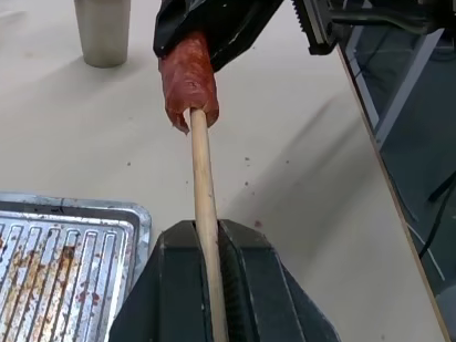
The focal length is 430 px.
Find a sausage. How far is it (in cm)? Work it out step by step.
Pixel: (188, 78)
Edges: (162, 87), (214, 78)
Apparent size = sqrt((214 - 162)^2 + (87 - 78)^2) = 53 px
Actual size: about 1.8 cm
Distance from the camera = focal length * actual size / apparent size = 430 * 1.8 / 53 = 14.6 cm
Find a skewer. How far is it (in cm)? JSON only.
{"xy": [203, 195], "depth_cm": 10.2}
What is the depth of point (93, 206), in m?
0.29
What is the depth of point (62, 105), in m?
0.40
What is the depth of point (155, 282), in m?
0.07
